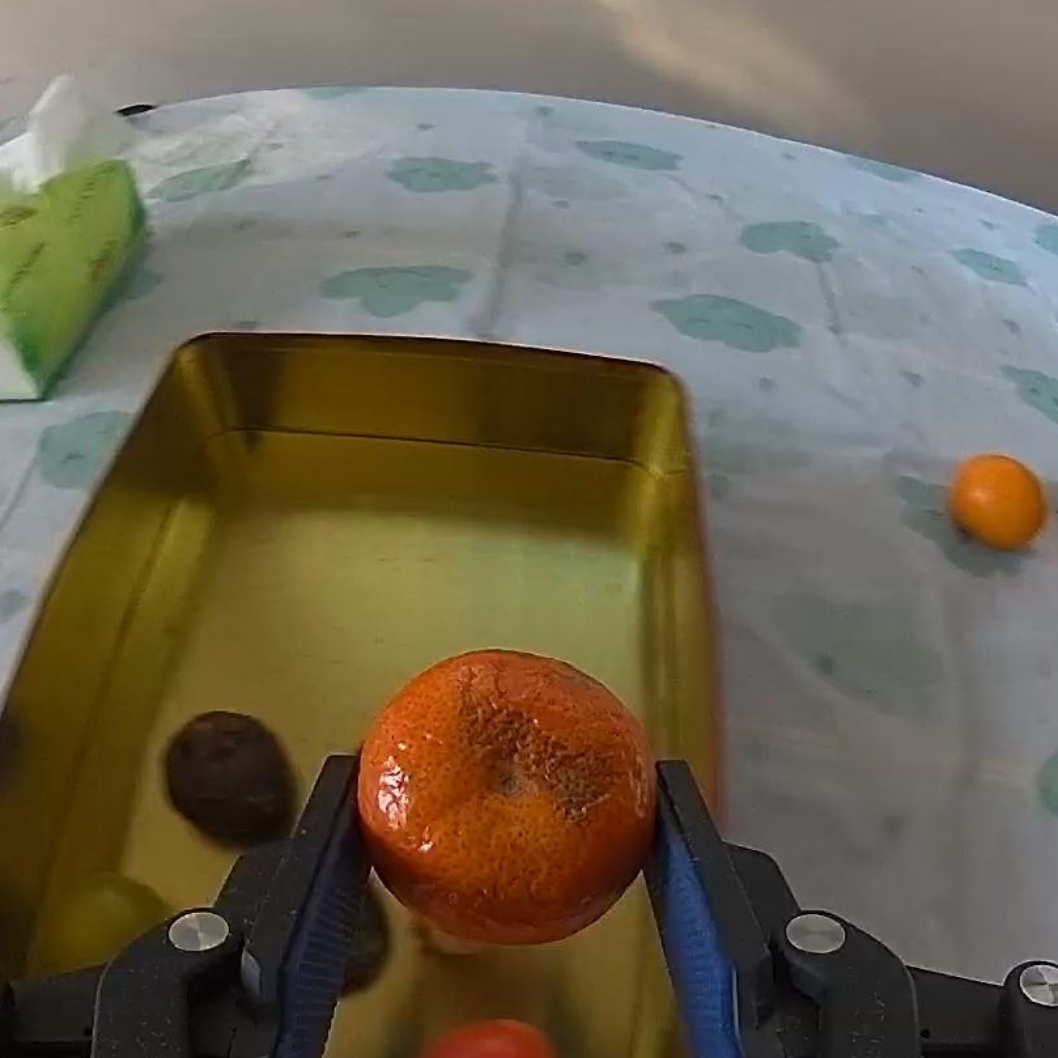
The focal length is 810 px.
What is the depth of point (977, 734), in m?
0.234
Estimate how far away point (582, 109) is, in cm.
49.4
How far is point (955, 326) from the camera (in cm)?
37.5
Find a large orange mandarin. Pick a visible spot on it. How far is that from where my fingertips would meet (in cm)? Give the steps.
Where the fingertips would meet: pixel (501, 779), depth ≈ 13.1 cm
Large orange mandarin: pixel (502, 767), depth ≈ 9.7 cm
Ahead = object depth - fingertip depth = 9.7 - 13.1 = -3.4 cm
Right of the fingertips ≈ 0.0 cm
Down from the fingertips ≈ -1.0 cm
Distance = sqrt(ahead^2 + right^2 + down^2) = sqrt((-3.4)^2 + 0.0^2 + (-1.0)^2) = 3.5 cm
